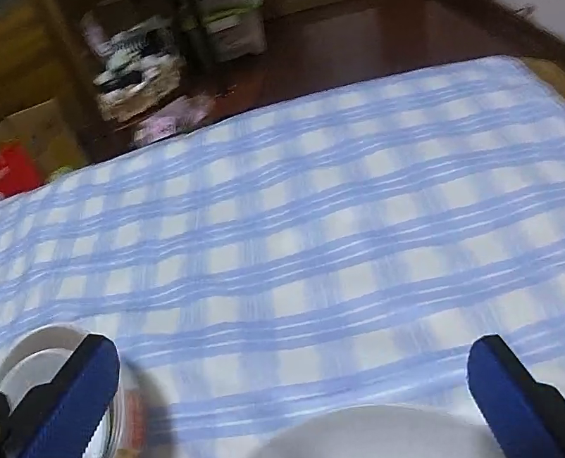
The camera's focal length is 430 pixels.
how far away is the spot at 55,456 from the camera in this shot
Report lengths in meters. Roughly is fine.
0.07 m
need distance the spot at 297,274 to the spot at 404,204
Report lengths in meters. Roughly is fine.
0.10 m
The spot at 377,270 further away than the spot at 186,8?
no
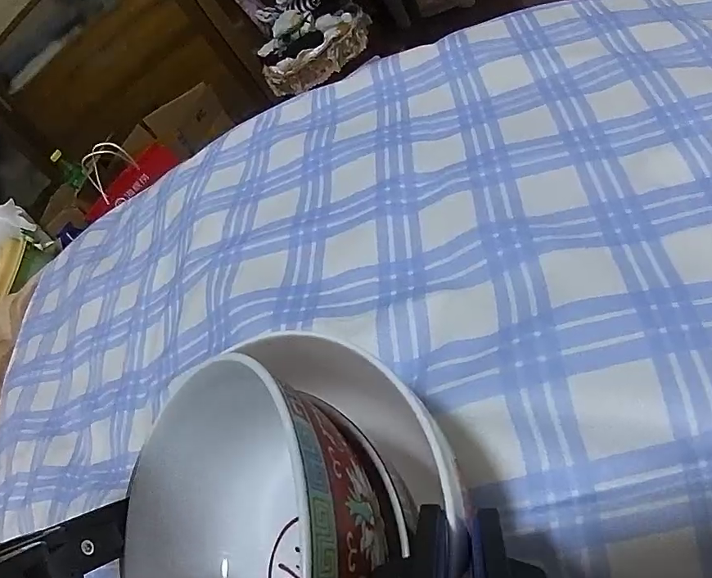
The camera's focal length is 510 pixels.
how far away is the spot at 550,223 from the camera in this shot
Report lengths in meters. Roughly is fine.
0.20 m
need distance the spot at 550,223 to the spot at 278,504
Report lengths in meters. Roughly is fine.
0.15 m
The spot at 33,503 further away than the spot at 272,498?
yes
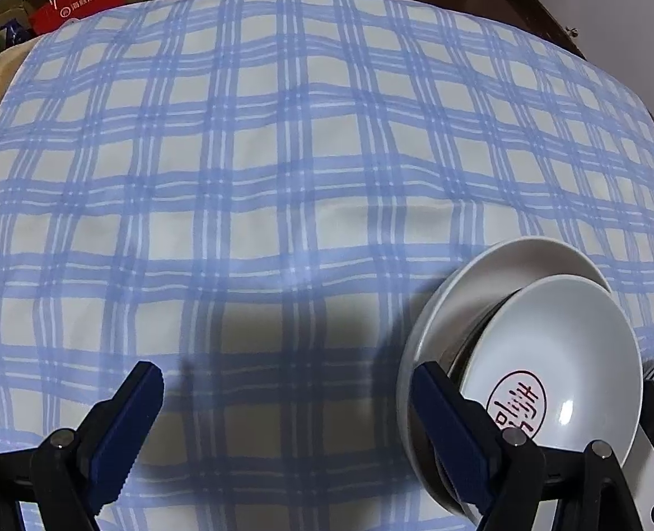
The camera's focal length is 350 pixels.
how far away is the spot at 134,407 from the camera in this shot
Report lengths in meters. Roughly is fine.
0.08 m
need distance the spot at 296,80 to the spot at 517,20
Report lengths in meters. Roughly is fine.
1.68 m
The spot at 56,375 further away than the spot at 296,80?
no
